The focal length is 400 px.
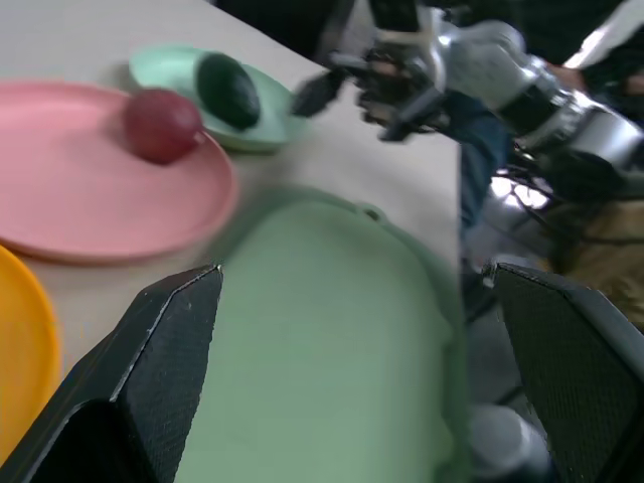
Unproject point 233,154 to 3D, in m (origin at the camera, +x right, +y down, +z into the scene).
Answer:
(-0.083, -0.085, 0.374)

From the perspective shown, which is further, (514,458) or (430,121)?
(514,458)

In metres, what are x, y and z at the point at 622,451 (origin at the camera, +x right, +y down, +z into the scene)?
(0.047, 0.032, 0.061)

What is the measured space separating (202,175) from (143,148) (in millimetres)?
48

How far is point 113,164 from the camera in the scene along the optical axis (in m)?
0.296

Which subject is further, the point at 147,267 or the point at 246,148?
the point at 246,148

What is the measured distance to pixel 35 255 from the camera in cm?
21.1

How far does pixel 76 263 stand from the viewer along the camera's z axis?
0.734 feet

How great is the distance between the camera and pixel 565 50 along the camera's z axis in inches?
35.27

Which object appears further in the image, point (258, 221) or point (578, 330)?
point (258, 221)

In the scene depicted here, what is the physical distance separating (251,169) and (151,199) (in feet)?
0.349

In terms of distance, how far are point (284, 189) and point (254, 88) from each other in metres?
0.122

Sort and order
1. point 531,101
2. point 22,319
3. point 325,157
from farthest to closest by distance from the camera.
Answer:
point 325,157
point 531,101
point 22,319

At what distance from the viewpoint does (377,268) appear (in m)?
0.334

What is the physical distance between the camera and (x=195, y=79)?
395 mm

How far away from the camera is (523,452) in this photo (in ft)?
1.239

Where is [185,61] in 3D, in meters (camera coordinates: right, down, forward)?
(-0.157, -0.211, 0.455)

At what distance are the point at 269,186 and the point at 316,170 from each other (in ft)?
0.255

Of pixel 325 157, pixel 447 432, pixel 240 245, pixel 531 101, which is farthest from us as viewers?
pixel 325 157

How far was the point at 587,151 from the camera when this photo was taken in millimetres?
343

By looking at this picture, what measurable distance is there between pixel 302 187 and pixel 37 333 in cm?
24.8

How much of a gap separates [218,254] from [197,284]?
190 millimetres

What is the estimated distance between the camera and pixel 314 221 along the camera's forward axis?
0.344m
